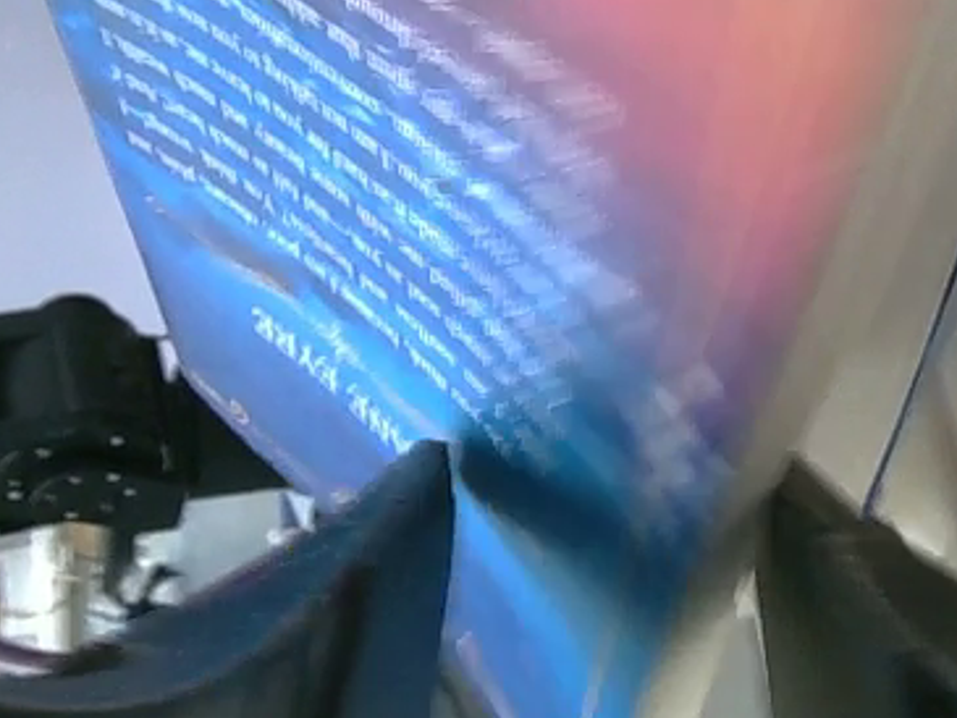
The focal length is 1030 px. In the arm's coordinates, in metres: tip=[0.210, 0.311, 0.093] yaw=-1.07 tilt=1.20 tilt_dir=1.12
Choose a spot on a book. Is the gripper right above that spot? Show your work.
Book: at (486, 11)
Spot straight below the gripper: (603, 462)
Offset right in the image ≈ 0.029 m (as if seen from straight overhead; perspective puts the point's pixel left of the landing spot)
Offset up in the image ≈ 0.053 m
Image right, in the arm's axes = (cos(yaw), sin(yaw)) = (cos(-1.07), sin(-1.07)) = (0.480, -0.877)
Image up, in the arm's axes = (-sin(yaw), cos(yaw)) = (0.877, 0.480)
Move = offset right * image right + offset up * image up = 0.029 * (0.480, -0.877) + 0.053 * (0.877, 0.480) = (0.060, 0.000) m
New position = tip + move = (0.210, 0.311) + (0.060, 0.000) = (0.270, 0.311) m
Length of the move = sqrt(0.060^2 + 0.000^2) = 0.060 m
Lined up (within 0.02 m)? 0.060 >= 0.02, so no
